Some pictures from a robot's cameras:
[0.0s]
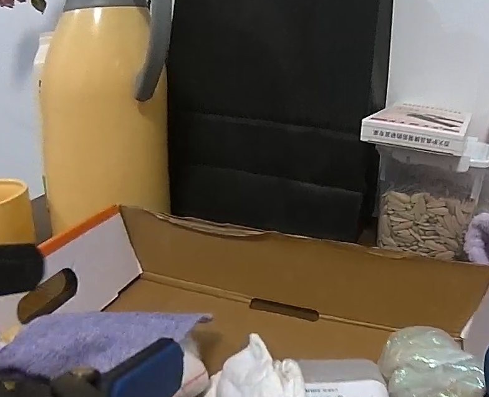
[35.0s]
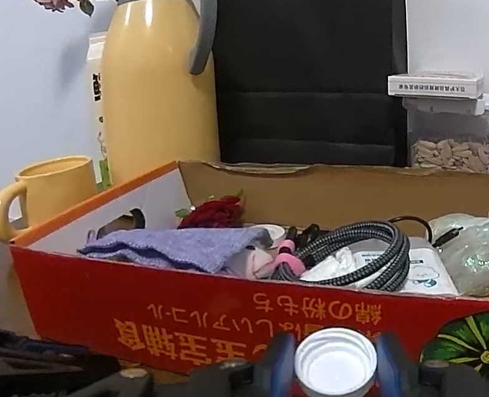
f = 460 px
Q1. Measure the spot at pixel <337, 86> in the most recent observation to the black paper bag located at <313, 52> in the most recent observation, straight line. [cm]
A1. 5.4cm

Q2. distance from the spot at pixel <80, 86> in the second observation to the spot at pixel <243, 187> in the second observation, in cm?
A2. 60.8cm

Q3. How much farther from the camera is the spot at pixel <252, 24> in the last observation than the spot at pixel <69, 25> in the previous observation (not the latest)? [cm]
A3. 17.2cm

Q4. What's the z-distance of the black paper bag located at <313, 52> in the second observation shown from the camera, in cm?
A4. 56.1cm

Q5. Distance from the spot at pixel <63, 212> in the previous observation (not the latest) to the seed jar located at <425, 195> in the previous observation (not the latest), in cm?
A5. 37.7cm

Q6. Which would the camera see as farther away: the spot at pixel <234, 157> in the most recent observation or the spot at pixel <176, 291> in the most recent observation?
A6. The spot at pixel <234, 157> in the most recent observation

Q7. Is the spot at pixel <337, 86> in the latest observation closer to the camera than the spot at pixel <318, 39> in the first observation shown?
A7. No

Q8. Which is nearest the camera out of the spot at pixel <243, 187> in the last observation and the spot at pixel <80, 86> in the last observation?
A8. The spot at pixel <243, 187> in the last observation

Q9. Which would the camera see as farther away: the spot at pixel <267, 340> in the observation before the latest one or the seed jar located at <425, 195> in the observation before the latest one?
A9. The seed jar located at <425, 195> in the observation before the latest one

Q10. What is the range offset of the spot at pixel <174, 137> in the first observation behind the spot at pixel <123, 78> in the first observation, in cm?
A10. 15.4cm

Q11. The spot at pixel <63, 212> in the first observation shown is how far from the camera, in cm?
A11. 46.5cm

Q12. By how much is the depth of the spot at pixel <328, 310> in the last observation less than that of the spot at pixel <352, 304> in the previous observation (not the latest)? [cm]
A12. 15.9cm

